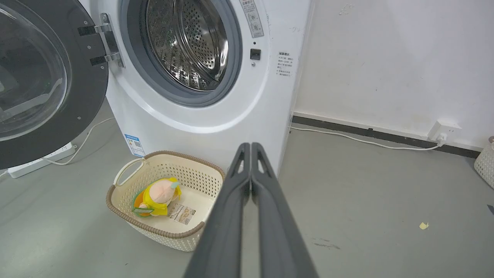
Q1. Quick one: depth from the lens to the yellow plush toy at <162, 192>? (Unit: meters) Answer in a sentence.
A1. The depth of the yellow plush toy at <162, 192> is 0.53 m.

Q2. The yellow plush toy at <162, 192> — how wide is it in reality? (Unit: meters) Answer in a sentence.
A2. For the yellow plush toy at <162, 192>, the width is 0.10 m.

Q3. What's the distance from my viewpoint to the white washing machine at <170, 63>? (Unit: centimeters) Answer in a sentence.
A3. The estimated depth of the white washing machine at <170, 63> from the camera is 58 cm.

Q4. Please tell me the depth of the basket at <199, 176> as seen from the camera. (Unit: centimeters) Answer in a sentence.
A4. From the viewpoint of this photo, the basket at <199, 176> is 64 cm away.

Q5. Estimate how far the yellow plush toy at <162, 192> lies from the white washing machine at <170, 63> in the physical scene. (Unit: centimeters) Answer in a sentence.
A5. The yellow plush toy at <162, 192> lies at a distance from the white washing machine at <170, 63> of about 38 cm.

